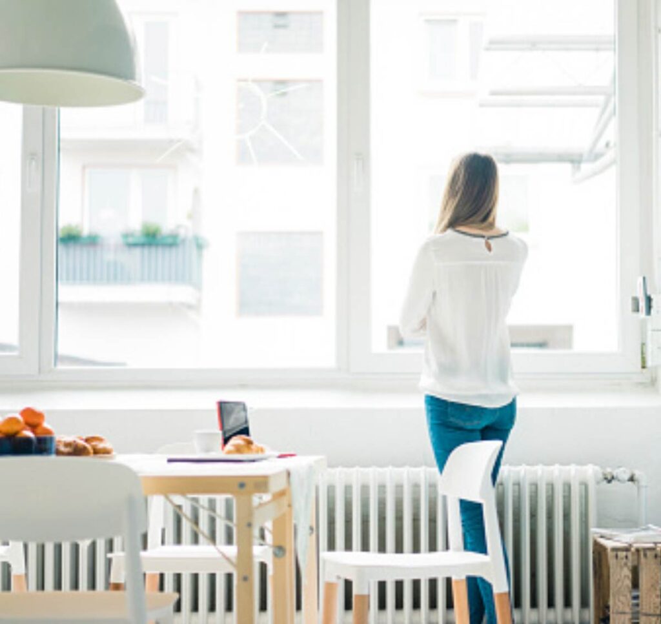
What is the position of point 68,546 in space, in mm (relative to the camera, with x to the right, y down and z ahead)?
(-782, 698, 3443)

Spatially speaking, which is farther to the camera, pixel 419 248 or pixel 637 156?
pixel 637 156

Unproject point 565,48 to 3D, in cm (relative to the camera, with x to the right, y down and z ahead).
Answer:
(81, -91, 397)

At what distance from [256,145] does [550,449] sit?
1.40m

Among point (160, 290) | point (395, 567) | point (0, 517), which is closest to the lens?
point (0, 517)

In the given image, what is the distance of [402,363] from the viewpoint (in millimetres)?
3893

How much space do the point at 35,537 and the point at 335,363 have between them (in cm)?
195

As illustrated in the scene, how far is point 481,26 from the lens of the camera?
12.9 ft

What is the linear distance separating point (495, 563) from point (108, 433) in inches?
56.0

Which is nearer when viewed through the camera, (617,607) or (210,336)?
(617,607)

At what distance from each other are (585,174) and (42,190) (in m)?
1.85

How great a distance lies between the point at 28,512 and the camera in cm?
204

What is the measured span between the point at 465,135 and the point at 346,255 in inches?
22.8

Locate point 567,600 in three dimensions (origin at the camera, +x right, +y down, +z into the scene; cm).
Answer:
(74, 89, 358)

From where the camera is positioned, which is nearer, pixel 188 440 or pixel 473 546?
pixel 473 546

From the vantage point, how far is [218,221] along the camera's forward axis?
3906 millimetres

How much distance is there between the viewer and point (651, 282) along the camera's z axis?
3.88 metres

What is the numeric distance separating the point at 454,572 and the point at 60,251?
1.92 metres

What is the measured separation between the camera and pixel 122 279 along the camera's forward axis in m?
3.85

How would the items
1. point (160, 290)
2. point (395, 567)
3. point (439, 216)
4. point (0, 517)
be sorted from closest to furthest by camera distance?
point (0, 517), point (395, 567), point (439, 216), point (160, 290)

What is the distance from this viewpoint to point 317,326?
12.9 feet

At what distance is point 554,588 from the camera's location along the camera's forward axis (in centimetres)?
358

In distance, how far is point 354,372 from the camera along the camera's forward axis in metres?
3.89
